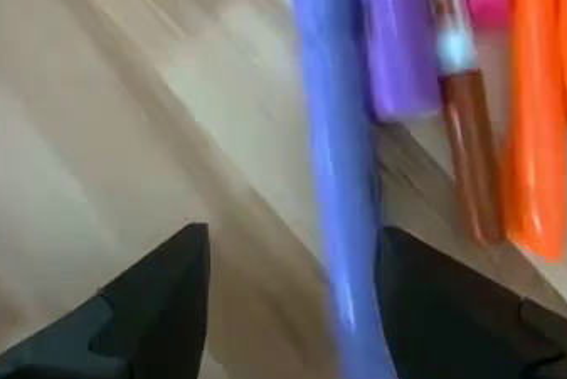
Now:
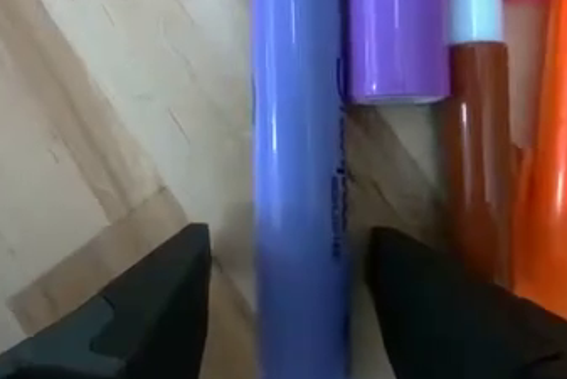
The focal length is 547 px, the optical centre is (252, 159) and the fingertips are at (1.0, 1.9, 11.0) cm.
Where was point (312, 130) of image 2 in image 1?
[350, 146]
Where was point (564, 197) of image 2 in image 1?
[534, 170]
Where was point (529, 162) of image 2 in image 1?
[510, 150]
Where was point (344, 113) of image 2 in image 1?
[375, 131]
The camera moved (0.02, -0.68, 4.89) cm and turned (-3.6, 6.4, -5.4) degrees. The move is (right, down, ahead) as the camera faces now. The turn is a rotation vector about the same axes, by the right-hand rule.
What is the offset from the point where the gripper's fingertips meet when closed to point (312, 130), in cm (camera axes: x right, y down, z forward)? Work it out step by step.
Match in image 1: (350, 146)
Lens distortion: small
With the camera's turn undone = (350, 146) rotated by (3.6, -6.4, 5.4) degrees = (291, 118)
Parallax in x = 291 - 312 = -21 px
Pixels from centre = 291 - 252 = 39 px
Depth = (focal length * move right - pixels from centre * move ahead) / parallax = (547 * 0.02 - 39 * 4.89) / (-21) = (10.94 - 190.71) / (-21) = -179.77 / (-21) = 8.6 cm
Right of the camera = (x - centre x) * depth / focal length = (312 - 252) * 8.6 / 547 = 0.9 cm
Down from the camera = (y - centre y) * depth / focal length = (130 - 159) * 8.6 / 547 = -0.5 cm
From the fingertips = (right, down, depth) - fingertips = (0.9, -0.5, 8.6) - (1.0, 1.9, 11.0) = (-0.1, -2.4, -2.4) cm
Would closing now pinch that exact spot? no
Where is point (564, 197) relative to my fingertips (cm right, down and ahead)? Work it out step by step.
Match in image 1: (534, 170)
Lens distortion: small
With the camera's turn undone = (534, 170) rotated by (3.6, -6.4, 5.4) degrees = (460, 158)
Parallax in x = 460 - 564 = -104 px
Pixels from centre = 460 - 252 = 208 px
Depth = (focal length * move right - pixels from centre * move ahead) / parallax = (547 * 0.02 - 208 * 4.89) / (-104) = (10.94 - 1017.12) / (-104) = -1006.18 / (-104) = 9.7 cm
Right of the camera = (x - centre x) * depth / focal length = (564 - 252) * 9.7 / 547 = 5.5 cm
Down from the camera = (y - centre y) * depth / focal length = (197 - 159) * 9.7 / 547 = 0.7 cm
From the fingertips = (right, down, depth) - fingertips = (5.5, 0.7, 9.7) - (1.0, 1.9, 11.0) = (4.5, -1.2, -1.3) cm
Would closing now pinch that exact spot? maybe
